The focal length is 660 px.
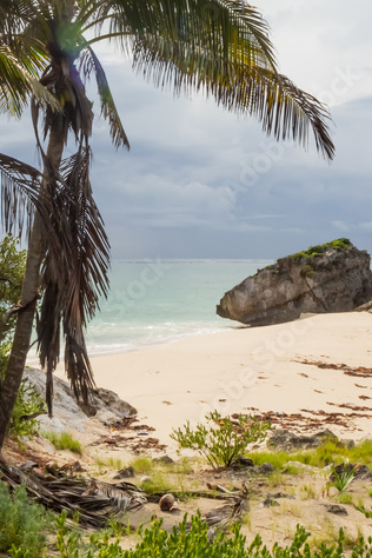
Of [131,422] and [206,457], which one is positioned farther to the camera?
[131,422]

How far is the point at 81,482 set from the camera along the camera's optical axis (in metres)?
7.07

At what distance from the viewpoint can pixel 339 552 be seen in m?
2.78

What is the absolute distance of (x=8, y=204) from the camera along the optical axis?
607 centimetres

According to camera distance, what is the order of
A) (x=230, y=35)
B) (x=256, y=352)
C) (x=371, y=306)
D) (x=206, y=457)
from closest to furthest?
1. (x=230, y=35)
2. (x=206, y=457)
3. (x=256, y=352)
4. (x=371, y=306)

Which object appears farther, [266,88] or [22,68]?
[266,88]

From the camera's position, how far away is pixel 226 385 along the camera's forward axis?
1429 centimetres

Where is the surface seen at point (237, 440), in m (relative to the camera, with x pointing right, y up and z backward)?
(0.58, -1.84, -8.16)

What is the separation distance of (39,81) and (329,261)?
28.2 metres

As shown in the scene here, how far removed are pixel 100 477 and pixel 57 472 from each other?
0.63 meters

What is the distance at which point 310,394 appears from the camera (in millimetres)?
13400

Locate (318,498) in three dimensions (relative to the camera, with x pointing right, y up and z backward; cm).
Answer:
(123, -201, -669)

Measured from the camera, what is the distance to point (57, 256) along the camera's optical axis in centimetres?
631

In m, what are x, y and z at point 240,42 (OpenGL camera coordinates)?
(0.61, 2.63, -7.12)

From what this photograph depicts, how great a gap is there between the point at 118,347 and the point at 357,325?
28.6ft

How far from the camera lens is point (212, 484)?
743cm

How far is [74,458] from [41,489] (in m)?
2.73

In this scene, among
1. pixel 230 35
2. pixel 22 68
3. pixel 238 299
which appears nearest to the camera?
pixel 22 68

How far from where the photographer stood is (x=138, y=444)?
10022 mm

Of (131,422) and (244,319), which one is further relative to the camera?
(244,319)

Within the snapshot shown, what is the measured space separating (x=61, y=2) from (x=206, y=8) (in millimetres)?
1566

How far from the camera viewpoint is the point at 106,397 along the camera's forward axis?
39.0 ft

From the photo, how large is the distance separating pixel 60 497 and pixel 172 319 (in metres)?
38.1
